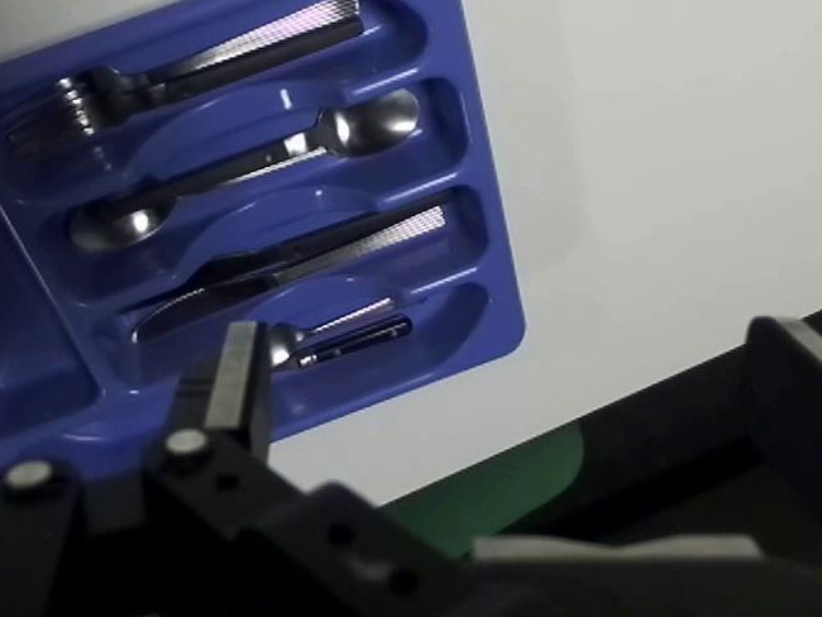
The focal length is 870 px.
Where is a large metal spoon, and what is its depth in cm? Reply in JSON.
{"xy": [355, 130], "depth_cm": 49.7}
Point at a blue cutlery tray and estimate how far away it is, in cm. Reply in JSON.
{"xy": [8, 307], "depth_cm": 50.8}
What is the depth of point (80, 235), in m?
0.48
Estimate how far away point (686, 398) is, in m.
0.68
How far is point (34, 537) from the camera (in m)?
0.10
